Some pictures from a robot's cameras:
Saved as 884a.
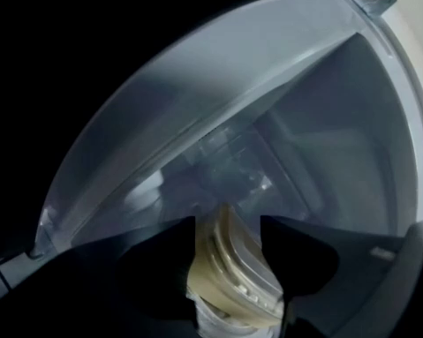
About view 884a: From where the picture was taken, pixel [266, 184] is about 30.2 cm away.
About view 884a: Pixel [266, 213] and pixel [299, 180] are 11.3 cm apart.
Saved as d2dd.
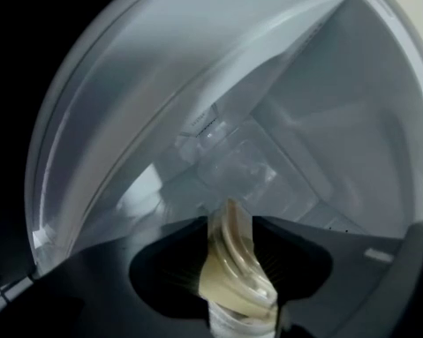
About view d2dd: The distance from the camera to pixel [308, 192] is 27.7 cm.
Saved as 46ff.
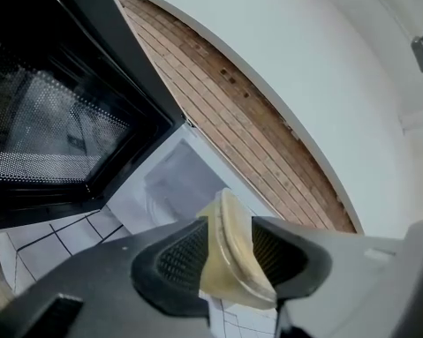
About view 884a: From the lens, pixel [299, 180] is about 24.9 cm away.
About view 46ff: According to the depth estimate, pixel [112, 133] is 13.6 cm from the camera.
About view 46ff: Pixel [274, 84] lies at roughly 50.6 cm from the camera.
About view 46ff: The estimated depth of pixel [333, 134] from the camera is 52.6 cm.
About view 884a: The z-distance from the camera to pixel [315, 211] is 25.8 cm.
